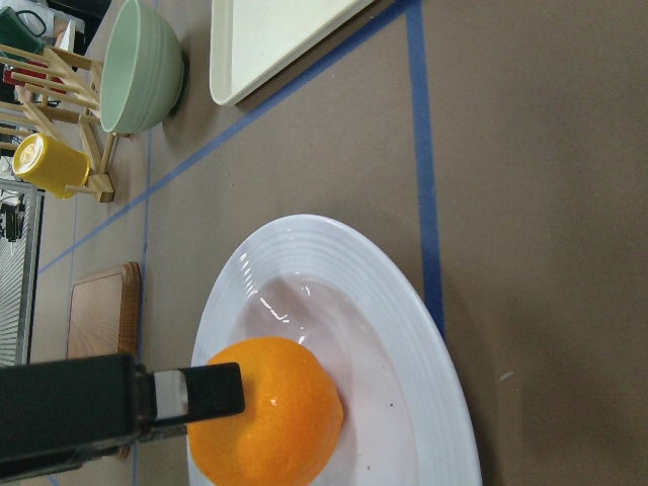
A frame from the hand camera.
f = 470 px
Say the depth of the surface at (240, 434).
~20 cm
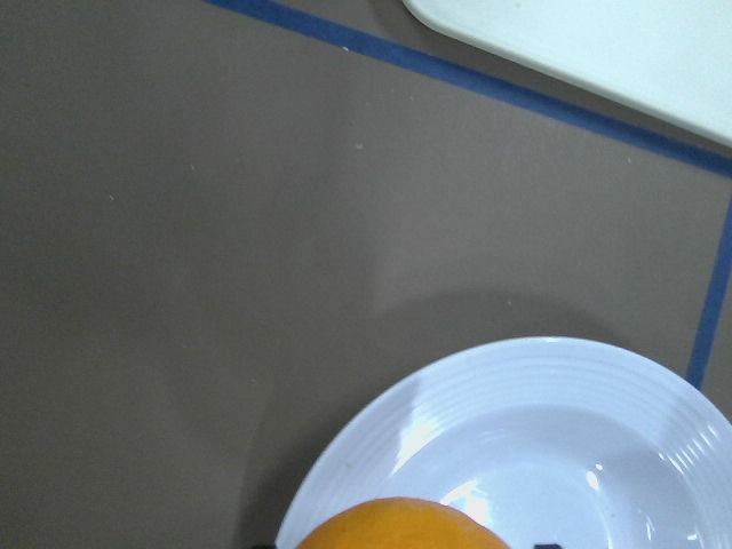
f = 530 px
Say the depth of the surface at (209, 121).
~24 cm
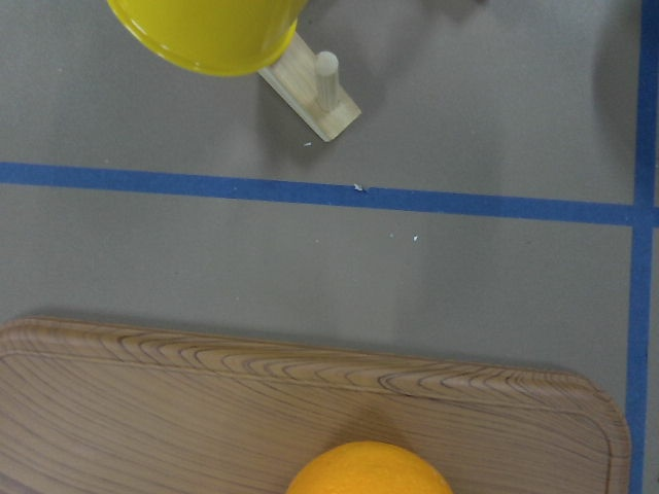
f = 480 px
Say the depth of the surface at (81, 64).
~23 cm
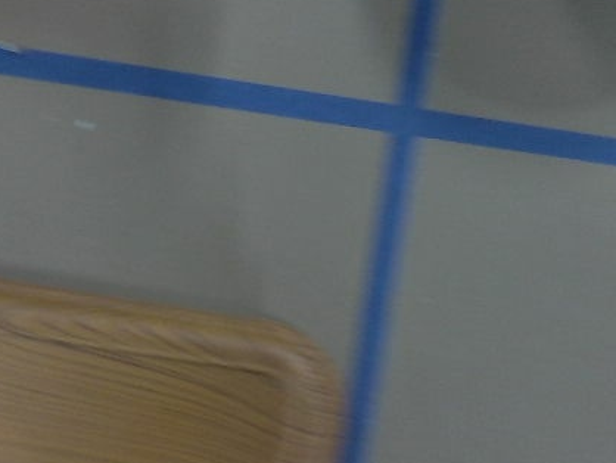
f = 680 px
Say the depth of the surface at (571, 90).
~24 cm
